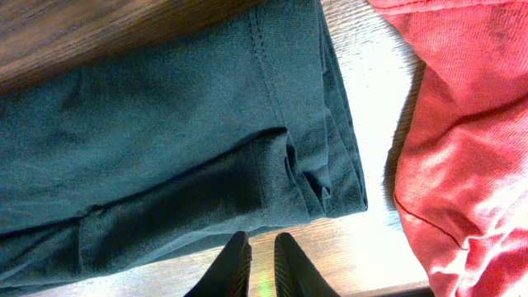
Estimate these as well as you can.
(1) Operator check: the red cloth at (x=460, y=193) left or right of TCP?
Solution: Right
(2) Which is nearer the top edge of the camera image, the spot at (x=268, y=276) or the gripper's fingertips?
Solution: The gripper's fingertips
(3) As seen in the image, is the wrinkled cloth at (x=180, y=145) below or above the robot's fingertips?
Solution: Above
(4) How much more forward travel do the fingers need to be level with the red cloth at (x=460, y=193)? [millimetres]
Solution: 50 millimetres
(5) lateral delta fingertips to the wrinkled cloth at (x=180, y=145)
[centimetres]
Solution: 4.5 centimetres left
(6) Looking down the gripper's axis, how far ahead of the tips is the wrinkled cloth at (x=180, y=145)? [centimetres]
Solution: 6.2 centimetres
